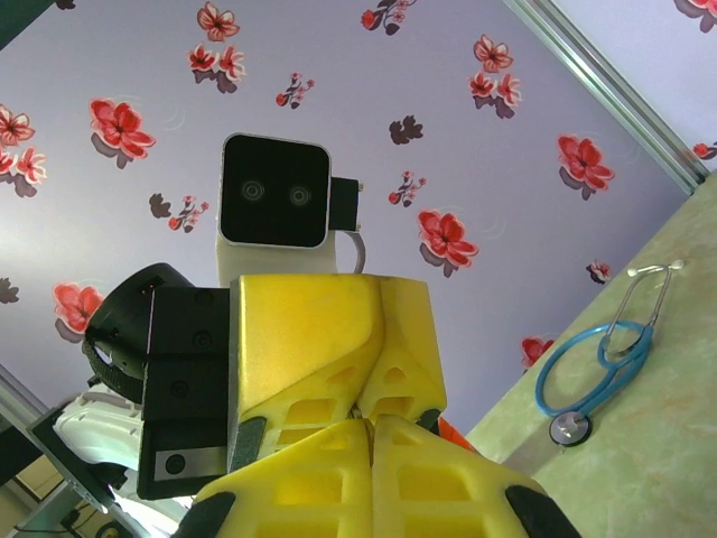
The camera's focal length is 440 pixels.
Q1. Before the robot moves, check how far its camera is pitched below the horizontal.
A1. Around 2 deg.

